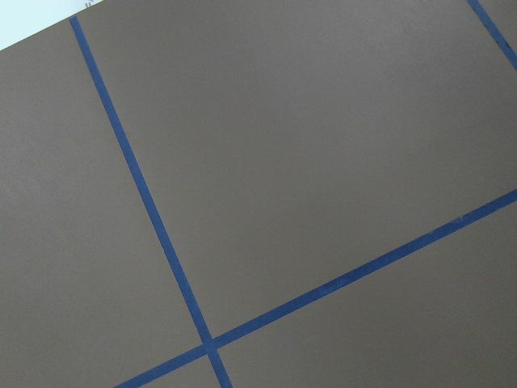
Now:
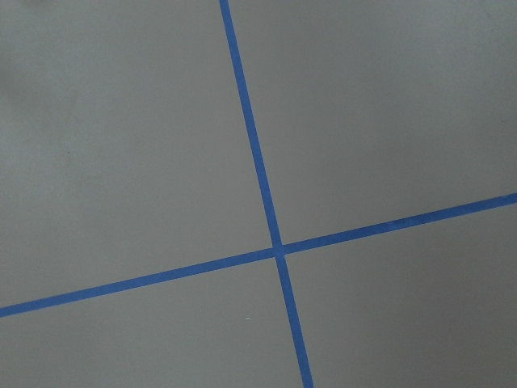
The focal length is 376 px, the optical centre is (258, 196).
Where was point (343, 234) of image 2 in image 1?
[275, 311]
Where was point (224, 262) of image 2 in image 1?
[153, 373]
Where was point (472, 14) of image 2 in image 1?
[356, 50]
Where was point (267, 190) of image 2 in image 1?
[185, 281]
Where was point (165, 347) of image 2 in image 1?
out of view
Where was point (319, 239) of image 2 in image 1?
[250, 323]
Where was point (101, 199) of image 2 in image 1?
[6, 331]
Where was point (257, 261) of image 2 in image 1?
[189, 363]
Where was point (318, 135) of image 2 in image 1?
[227, 209]
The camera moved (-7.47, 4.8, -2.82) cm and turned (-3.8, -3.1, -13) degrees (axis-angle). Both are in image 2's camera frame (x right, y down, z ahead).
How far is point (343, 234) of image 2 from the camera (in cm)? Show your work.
In image 1: (275, 311)
Lens distortion: small
With the camera's turn undone = (275, 311) rotated by (3.8, 3.1, 13) degrees = (272, 288)
Disparity in x = 272 − 343 = -71 px
Pixels from centre = 272 − 258 = 14 px
Depth = (focal length × move right − pixels from centre × move ahead) / disparity = (376 × (-7.47) − 14 × (-2.82)) / (-71) = (-2808.72 − (-39.48)) / (-71) = -2769.24 / (-71) = 39.0 cm
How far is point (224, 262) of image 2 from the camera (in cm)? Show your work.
In image 1: (153, 373)
Lens distortion: small
With the camera's turn undone = (153, 373) rotated by (3.8, 3.1, 13) degrees = (144, 317)
Disparity in x = 144 − 224 = -80 px
Pixels from centre = 144 − 258 = -114 px
Depth = (focal length × move right − pixels from centre × move ahead) / disparity = (376 × (-7.47) − (-114) × (-2.82)) / (-80) = (-2808.72 − 321.48) / (-80) = -3130.2 / (-80) = 39.1 cm
